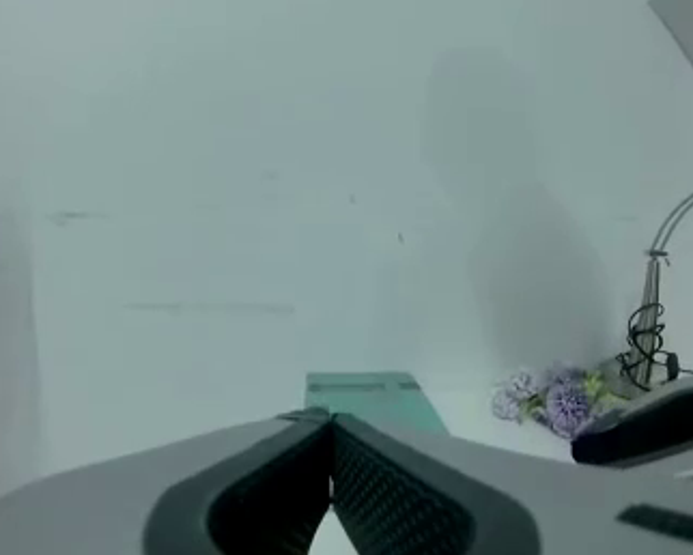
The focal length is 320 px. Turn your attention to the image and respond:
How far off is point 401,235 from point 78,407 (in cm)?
65.6

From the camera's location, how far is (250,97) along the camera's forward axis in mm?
447

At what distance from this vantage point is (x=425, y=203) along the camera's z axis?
0.483 m

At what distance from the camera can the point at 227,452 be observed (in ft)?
0.244

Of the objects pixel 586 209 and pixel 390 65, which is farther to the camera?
pixel 586 209

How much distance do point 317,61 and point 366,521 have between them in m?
0.553

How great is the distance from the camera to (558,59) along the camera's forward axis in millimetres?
478

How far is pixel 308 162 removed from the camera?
18.28 inches

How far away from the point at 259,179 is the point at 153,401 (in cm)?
41.0

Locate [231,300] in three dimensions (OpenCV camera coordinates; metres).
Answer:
(-0.175, 0.035, 0.476)

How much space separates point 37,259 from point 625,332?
1.116m

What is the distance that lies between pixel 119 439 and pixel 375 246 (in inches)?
22.63

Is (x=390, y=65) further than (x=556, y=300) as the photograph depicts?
No

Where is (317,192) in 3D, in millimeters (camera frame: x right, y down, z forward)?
(-43, -127, 470)

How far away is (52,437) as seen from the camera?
1.570 feet

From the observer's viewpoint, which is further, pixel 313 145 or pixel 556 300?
pixel 556 300

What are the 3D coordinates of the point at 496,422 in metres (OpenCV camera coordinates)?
(0.211, 0.205, 0.419)

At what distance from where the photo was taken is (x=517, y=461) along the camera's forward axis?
0.068 metres

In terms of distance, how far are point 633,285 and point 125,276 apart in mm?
923

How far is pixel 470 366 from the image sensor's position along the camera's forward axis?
20.23 inches

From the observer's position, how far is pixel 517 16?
464 mm
